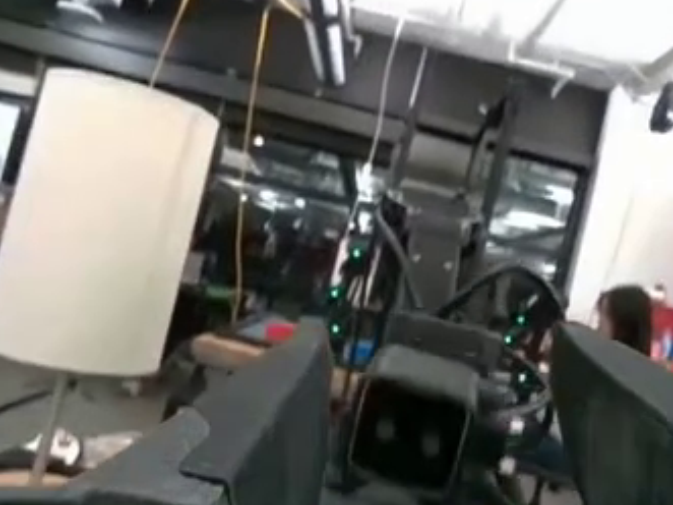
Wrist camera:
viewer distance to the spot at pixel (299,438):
0.08 m.
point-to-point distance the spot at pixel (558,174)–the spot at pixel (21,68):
3.28 m.
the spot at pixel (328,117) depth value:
4.07 m.
